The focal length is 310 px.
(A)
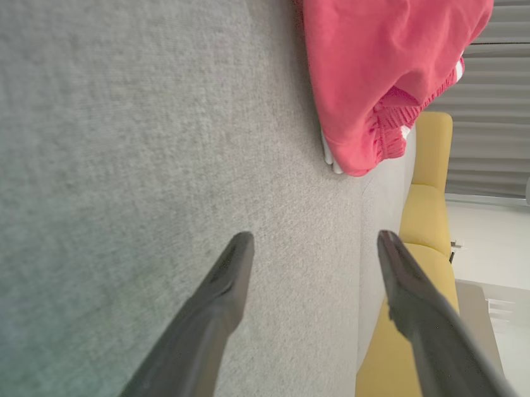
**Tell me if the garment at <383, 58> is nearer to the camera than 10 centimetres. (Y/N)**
N

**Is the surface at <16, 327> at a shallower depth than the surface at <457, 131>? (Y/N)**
Y

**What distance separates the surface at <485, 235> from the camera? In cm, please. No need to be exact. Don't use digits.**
Two hundred thirty centimetres

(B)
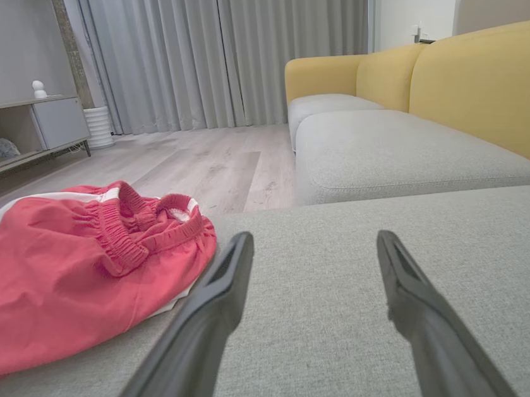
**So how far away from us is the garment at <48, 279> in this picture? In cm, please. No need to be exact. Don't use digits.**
Twenty-two centimetres

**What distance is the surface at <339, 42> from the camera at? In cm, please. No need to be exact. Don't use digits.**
Three hundred forty-four centimetres

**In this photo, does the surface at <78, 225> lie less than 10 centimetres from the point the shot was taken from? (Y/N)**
N

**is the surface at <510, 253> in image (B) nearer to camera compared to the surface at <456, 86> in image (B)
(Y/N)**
Y

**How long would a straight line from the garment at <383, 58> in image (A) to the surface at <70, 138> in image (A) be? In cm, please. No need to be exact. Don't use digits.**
Thirteen centimetres

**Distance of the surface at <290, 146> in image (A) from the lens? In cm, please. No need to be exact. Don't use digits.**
Sixteen centimetres

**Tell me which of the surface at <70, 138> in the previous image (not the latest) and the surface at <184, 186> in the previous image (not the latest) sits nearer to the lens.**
The surface at <70, 138> in the previous image (not the latest)

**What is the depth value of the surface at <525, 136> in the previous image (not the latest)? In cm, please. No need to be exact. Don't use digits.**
Two hundred eighty-eight centimetres

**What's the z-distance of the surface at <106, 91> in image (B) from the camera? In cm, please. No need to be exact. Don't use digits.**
Three hundred seventy-eight centimetres

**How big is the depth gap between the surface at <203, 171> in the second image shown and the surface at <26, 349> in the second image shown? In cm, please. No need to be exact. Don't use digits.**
One hundred eighty-six centimetres

